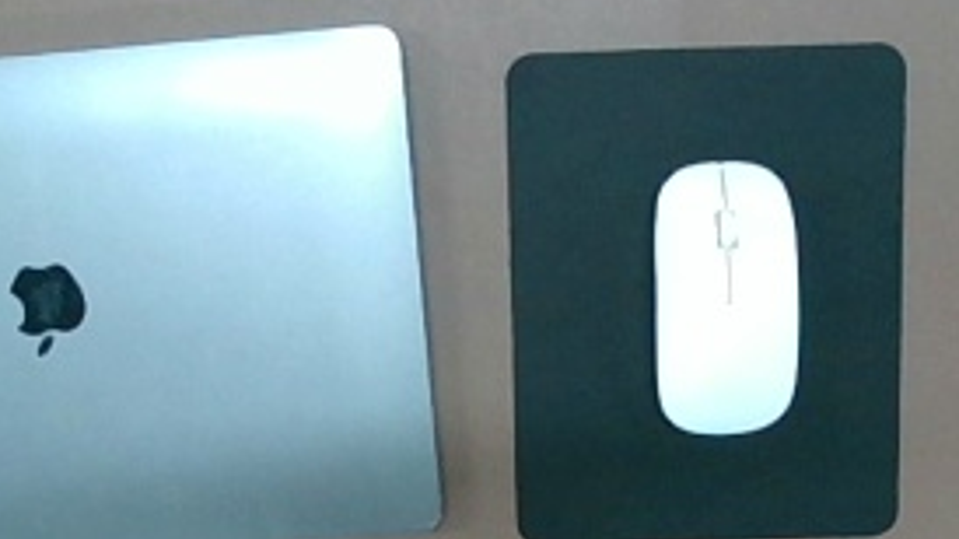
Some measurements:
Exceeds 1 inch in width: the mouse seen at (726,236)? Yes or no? yes
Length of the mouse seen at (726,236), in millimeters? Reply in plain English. End to end, the mouse seen at (726,236) spans about 114 millimeters.
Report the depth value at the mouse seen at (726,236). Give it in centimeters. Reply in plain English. In this image, the depth of the mouse seen at (726,236) is roughly 56.1 centimeters.
